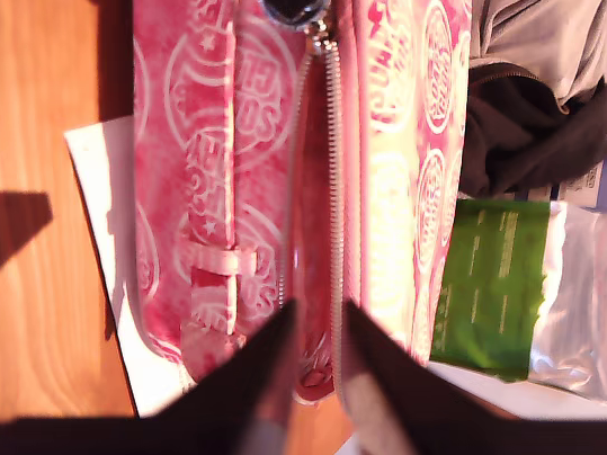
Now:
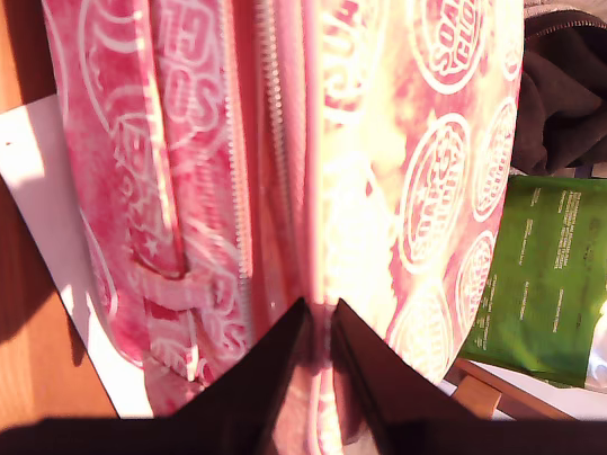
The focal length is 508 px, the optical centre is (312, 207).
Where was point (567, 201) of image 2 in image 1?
[507, 220]
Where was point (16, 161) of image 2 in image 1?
[94, 163]
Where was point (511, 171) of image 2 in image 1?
[460, 199]
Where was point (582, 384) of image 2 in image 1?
[526, 377]
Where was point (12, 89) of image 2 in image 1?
[94, 109]
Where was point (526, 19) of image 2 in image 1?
[468, 69]
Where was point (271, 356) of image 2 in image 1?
on the gripper
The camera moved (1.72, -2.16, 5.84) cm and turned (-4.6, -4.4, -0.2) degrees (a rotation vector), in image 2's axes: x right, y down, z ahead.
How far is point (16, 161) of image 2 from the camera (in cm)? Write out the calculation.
Same point in image 1: (94, 163)
Lens distortion: small
With the camera's turn undone = (94, 163) rotated by (4.6, 4.4, 0.2) degrees = (137, 123)
Shift in x = 137 - 16 = 121 px
Pixels from centre = 137 - 312 = -175 px
Depth = (focal length × move right - pixels from centre × move ahead) / shift = (508 × 1.72 - (-175) × 5.84) / 121 = (873.76 - (-1022)) / 121 = 1895.76 / 121 = 15.7 cm
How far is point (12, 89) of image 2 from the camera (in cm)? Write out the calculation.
Same point in image 1: (94, 109)
Lens distortion: small
With the camera's turn undone = (94, 109) rotated by (4.6, 4.4, 0.2) degrees = (136, 69)
Shift in x = 136 - 12 = 124 px
Pixels from centre = 136 - 312 = -176 px
Depth = (focal length × move right - pixels from centre × move ahead) / shift = (508 × 1.72 - (-176) × 5.84) / 124 = (873.76 - (-1027.84)) / 124 = 1901.6 / 124 = 15.3 cm
